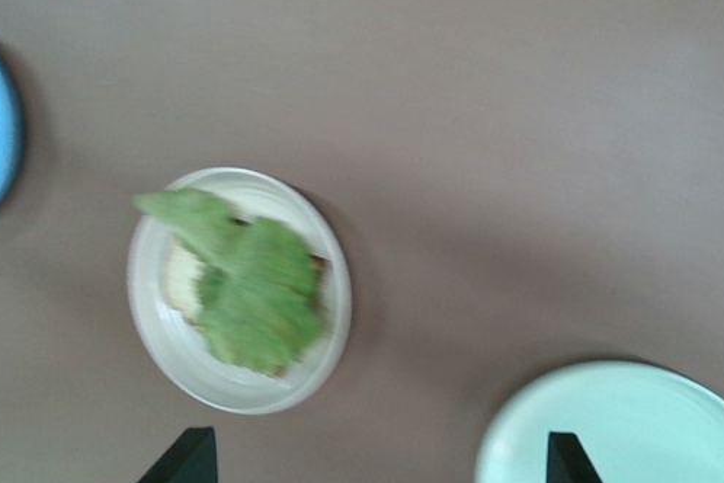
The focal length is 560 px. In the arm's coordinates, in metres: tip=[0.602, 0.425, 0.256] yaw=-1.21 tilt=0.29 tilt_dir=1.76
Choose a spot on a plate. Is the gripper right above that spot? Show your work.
Plate: pixel (668, 445)
Where the gripper would land: (506, 299)
Offset right in the picture ≈ 0.112 m
Offset up in the picture ≈ -0.098 m
Picture right, in the arm's axes = (cos(yaw), sin(yaw)) = (cos(-1.21), sin(-1.21)) = (0.353, -0.936)
Picture up, in the arm's axes = (-sin(yaw), cos(yaw)) = (0.936, 0.353)
Move = offset right * picture right + offset up * picture up = 0.112 * (0.353, -0.936) + (-0.098) * (0.936, 0.353) = (-0.052, -0.139) m
New position = tip + move = (0.602, 0.425) + (-0.052, -0.139) = (0.550, 0.286) m
Length of the move = sqrt((-0.052)^2 + (-0.139)^2) = 0.148 m
Lined up (within 0.02 m)? 0.148 >= 0.02, so no
